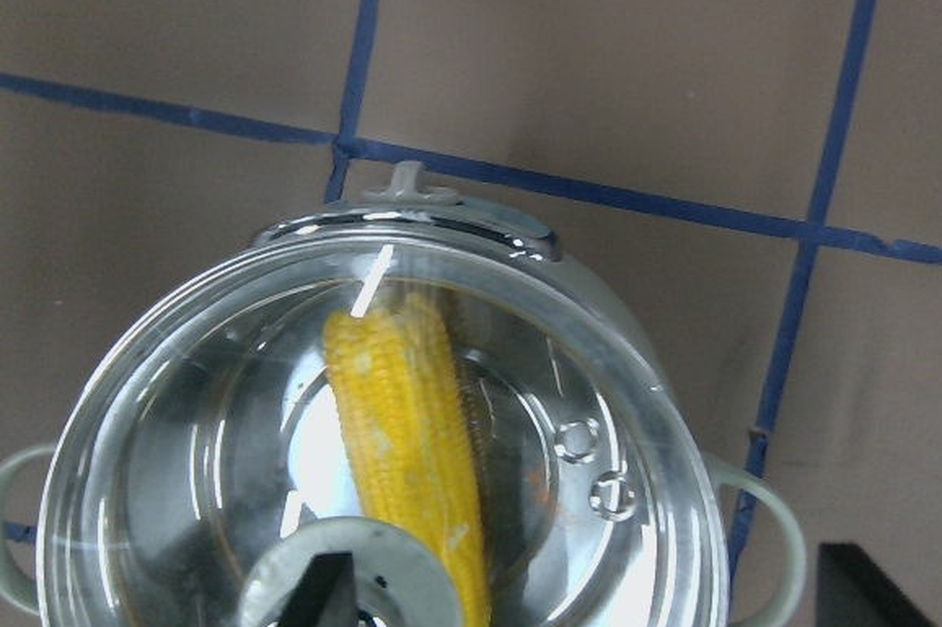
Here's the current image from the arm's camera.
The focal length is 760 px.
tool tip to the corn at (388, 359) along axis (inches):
5.6
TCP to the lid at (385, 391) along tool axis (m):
0.143
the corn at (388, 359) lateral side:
left
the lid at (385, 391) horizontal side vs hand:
left
